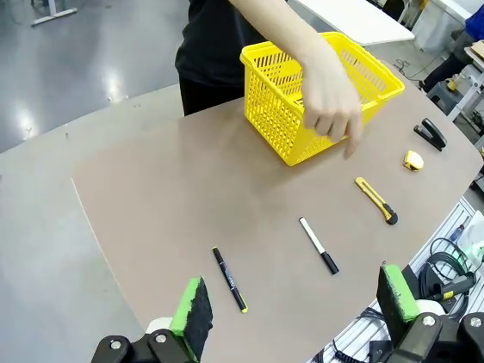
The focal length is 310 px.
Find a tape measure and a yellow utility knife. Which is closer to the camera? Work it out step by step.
Tape measure: at (414, 159), depth ≈ 82.9 cm
Yellow utility knife: at (377, 201), depth ≈ 72.6 cm
Compare the depths: 72.6 < 82.9
Answer: yellow utility knife
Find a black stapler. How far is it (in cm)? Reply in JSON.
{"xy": [430, 133], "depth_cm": 93.7}
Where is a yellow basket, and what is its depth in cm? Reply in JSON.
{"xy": [276, 113], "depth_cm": 63.2}
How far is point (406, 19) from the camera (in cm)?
320.1
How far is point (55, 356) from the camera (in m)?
0.949
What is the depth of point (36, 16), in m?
2.149
